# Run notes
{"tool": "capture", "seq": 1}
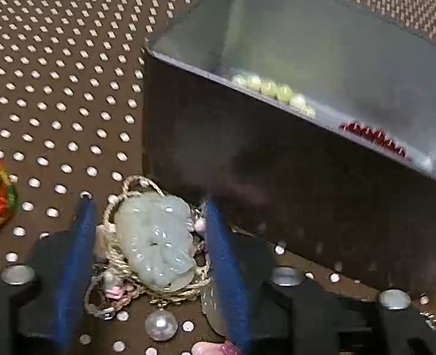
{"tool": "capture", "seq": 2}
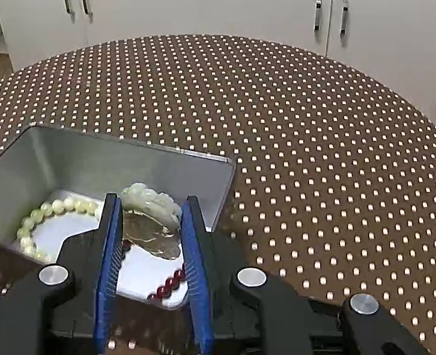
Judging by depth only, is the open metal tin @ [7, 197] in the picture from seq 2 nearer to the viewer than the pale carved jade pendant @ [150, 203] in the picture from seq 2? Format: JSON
{"result": false}
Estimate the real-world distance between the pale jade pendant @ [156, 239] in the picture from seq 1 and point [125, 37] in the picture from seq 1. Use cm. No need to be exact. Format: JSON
{"result_cm": 15}
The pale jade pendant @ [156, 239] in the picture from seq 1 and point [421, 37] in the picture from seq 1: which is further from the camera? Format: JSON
{"result": "point [421, 37] in the picture from seq 1"}
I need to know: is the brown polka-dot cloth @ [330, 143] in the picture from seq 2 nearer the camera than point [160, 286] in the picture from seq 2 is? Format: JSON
{"result": false}
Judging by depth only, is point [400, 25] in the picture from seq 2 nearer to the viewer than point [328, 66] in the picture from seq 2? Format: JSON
{"result": false}
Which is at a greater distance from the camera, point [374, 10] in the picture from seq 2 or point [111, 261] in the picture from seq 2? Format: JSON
{"result": "point [374, 10] in the picture from seq 2"}
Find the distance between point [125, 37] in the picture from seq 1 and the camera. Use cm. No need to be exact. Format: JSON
{"result_cm": 21}
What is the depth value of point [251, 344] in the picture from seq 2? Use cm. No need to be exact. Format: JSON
{"result_cm": 7}
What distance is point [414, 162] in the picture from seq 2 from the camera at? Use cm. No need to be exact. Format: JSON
{"result_cm": 29}
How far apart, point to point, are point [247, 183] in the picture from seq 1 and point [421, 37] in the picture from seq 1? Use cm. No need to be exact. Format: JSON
{"result_cm": 11}
